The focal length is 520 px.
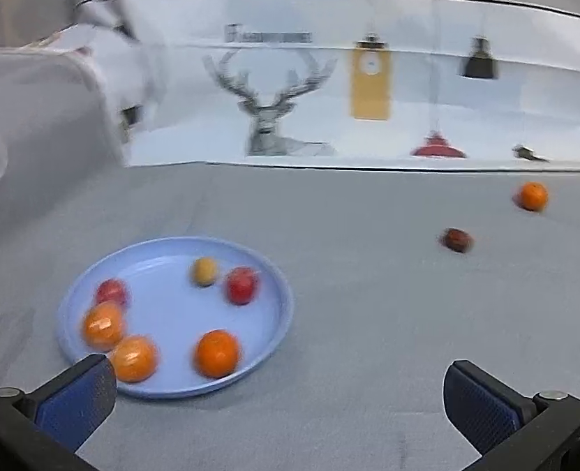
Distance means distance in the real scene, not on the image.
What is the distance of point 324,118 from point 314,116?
0.65 inches

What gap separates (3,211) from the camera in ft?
1.52

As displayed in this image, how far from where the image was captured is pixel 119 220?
59.3cm

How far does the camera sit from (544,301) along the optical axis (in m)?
0.48

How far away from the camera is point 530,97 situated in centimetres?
74.3

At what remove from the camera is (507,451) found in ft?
0.23

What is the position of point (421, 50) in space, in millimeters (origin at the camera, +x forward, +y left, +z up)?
(744, -200, 281)

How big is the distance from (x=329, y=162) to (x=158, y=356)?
414 millimetres

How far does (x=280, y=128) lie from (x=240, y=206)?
0.655 feet

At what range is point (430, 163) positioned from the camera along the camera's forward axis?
718 millimetres

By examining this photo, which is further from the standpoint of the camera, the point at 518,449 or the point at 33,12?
the point at 33,12

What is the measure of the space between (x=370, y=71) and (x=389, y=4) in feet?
0.36

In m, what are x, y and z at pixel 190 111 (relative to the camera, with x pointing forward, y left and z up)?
(0.778, 0.153, 0.190)

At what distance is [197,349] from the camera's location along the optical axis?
0.41 m

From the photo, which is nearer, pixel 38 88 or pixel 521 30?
pixel 38 88

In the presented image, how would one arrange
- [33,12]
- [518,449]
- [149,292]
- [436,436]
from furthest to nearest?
[33,12] → [149,292] → [436,436] → [518,449]

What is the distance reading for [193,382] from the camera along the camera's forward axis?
0.39m

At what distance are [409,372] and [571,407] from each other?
34.1 centimetres

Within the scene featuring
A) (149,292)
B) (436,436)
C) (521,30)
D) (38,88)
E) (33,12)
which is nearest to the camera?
(436,436)

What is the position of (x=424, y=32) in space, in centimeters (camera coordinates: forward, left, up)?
(73.4, -20.4, 30.8)

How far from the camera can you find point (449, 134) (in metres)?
0.76

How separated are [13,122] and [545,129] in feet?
2.46

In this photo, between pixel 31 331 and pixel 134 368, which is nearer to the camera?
pixel 134 368
